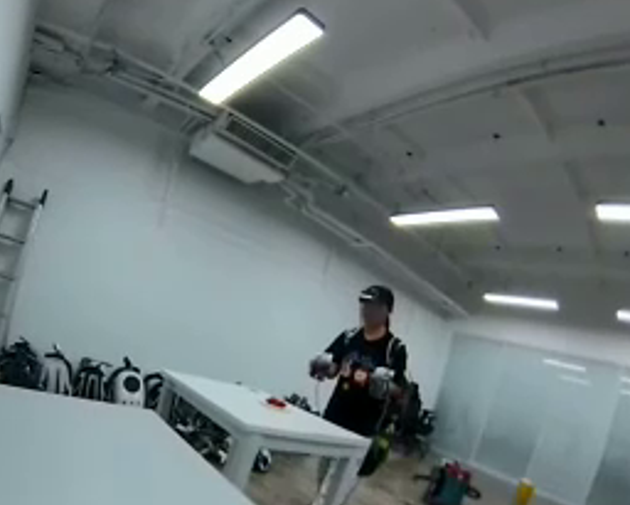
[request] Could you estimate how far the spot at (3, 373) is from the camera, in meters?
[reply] 1.846 m.
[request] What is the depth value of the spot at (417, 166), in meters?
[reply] 4.716 m.
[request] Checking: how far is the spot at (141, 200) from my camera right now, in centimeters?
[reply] 349.2 cm.
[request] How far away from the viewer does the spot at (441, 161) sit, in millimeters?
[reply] 4545 mm.
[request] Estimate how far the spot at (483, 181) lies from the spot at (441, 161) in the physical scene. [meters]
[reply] 0.591 m.
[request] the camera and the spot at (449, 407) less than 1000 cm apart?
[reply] Yep.
